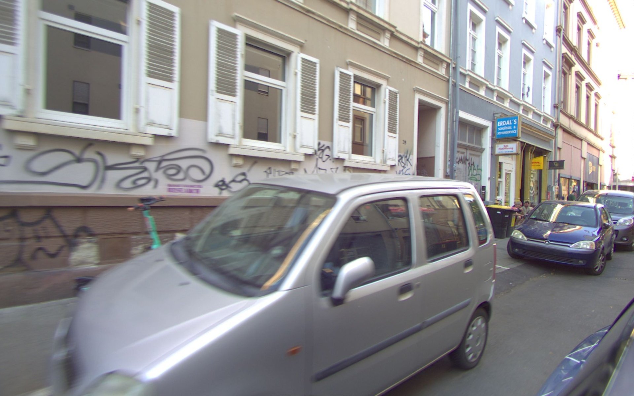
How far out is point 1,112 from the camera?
142 inches

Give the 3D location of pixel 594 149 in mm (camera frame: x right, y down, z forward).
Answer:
(18764, -2887, 21858)

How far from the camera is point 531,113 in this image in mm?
14230

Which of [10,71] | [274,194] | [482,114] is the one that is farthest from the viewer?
[482,114]

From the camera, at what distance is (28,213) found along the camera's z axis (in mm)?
3765

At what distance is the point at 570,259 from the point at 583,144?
17890mm

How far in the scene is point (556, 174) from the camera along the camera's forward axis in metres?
16.6

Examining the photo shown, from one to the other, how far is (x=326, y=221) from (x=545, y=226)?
6.23m

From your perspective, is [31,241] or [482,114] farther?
[482,114]

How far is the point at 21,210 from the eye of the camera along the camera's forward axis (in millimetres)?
3710

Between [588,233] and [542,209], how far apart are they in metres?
1.34

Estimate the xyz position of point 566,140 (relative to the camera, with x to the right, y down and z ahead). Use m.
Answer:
(13.47, -2.75, 17.43)

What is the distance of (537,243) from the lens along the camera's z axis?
6892 millimetres

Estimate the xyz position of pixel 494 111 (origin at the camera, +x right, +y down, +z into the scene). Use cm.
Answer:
(650, -285, 1174)

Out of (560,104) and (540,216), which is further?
(560,104)

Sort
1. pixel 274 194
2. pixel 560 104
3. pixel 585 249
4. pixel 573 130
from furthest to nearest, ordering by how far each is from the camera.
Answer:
pixel 573 130 → pixel 560 104 → pixel 585 249 → pixel 274 194

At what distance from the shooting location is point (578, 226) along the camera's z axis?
22.6 ft

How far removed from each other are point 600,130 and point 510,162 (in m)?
15.5

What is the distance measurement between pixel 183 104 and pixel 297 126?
210cm

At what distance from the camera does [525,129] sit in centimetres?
1349

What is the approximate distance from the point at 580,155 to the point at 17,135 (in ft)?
82.1

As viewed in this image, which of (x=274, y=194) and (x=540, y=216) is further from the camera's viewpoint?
(x=540, y=216)

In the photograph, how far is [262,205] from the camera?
7.27ft
